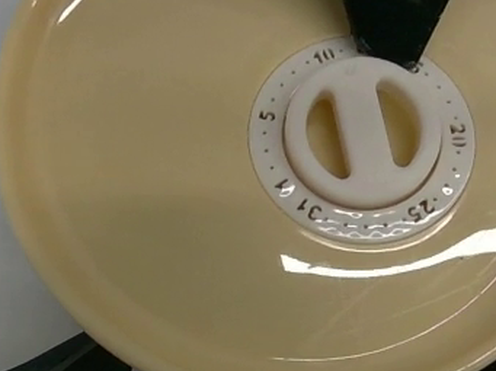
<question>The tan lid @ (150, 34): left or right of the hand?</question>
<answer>left</answer>
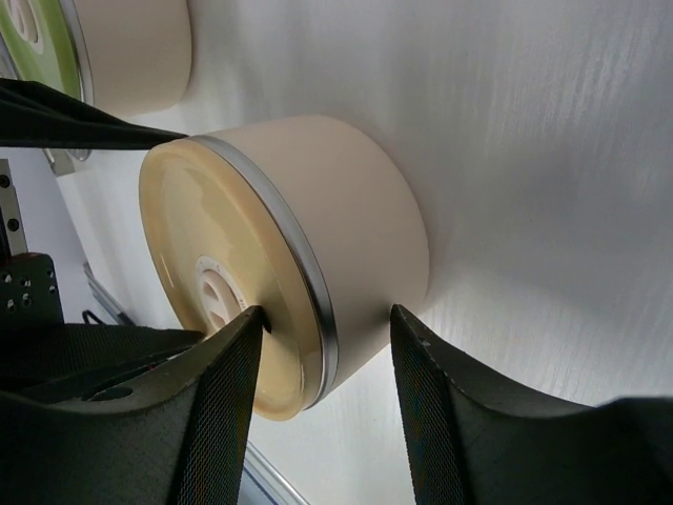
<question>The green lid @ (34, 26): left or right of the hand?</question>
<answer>left</answer>
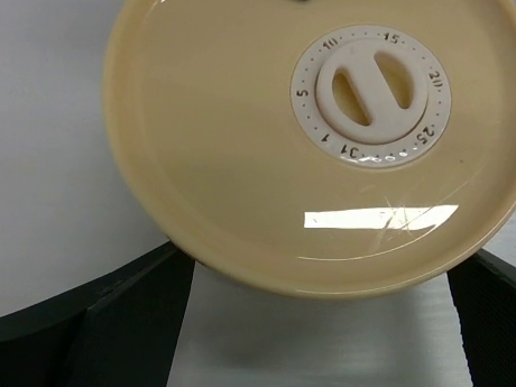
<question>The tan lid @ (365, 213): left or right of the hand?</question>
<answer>right</answer>
